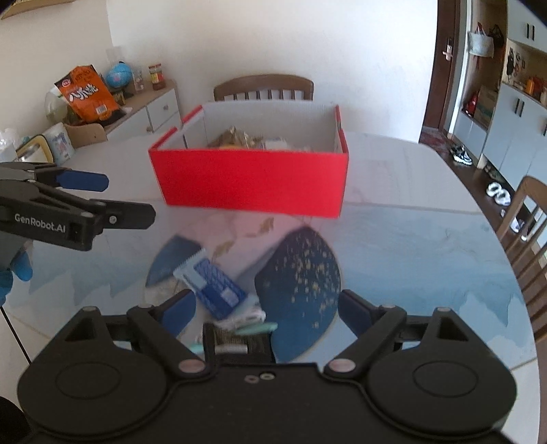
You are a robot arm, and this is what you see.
The vector from the red box @ (x=249, y=181) to pixel (x=347, y=125) has a length of one hundred five centimetres.
The sideboard @ (x=147, y=109) sits eighty-seven centimetres from the camera.
From where the picture was taken, the red box @ (x=249, y=181) is about thirty-three centimetres away.
Relative to the camera, pixel (x=242, y=301) sits at a depth of twenty-six centimetres.
Comparing how far pixel (x=369, y=165) and pixel (x=347, y=125) are from the camera, the nearer is pixel (x=369, y=165).
From the viewpoint of this photo, pixel (x=380, y=210) is thirty-seven centimetres away.
Along the camera's viewing axis, pixel (x=364, y=171) is forty-four centimetres out.
